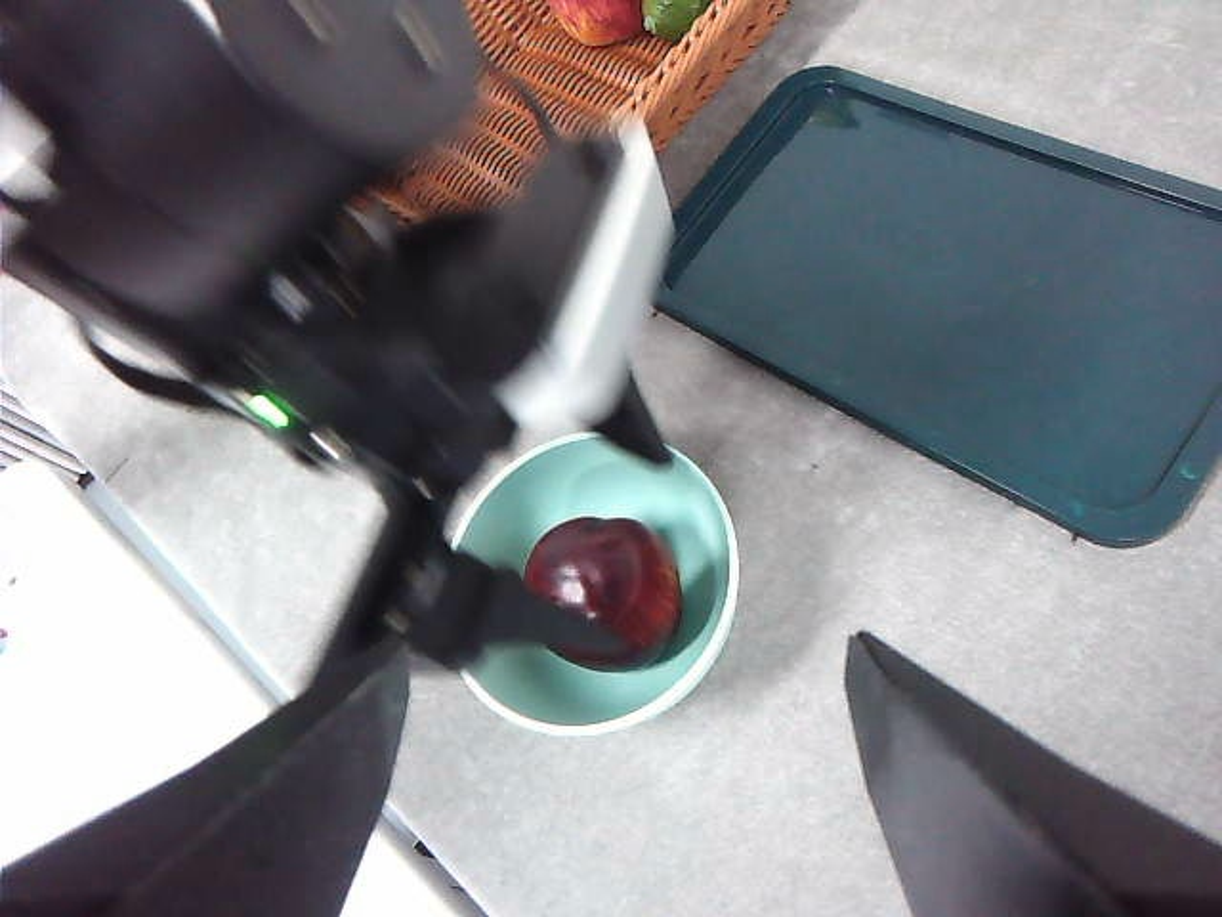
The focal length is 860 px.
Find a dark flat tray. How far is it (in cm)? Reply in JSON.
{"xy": [955, 287], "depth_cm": 38.9}
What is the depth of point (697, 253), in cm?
44.2
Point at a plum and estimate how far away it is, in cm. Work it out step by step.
Pixel: (606, 591)
Endpoints: (575, 520), (640, 654)
Span in pixels = √((640 − 575)² + (654 − 520)²) = 149 px
Real span ≈ 5.7 cm
Distance = focal length × real span ÷ span in pixels = 860 × 5.7 ÷ 149 = 32.9 cm
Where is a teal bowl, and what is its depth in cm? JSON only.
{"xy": [711, 545], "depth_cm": 34.9}
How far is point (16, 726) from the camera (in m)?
0.453
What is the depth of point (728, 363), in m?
0.412
